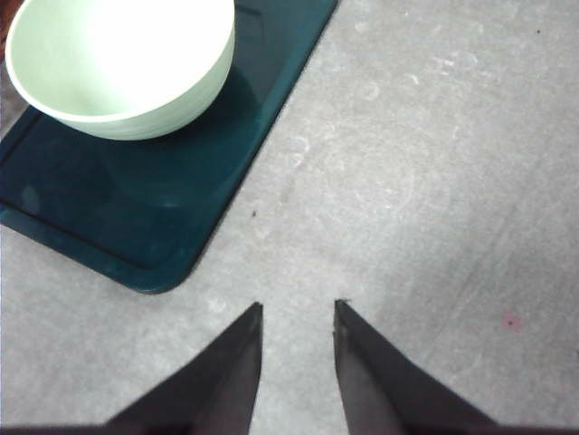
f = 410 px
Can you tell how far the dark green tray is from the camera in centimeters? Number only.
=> 25.7
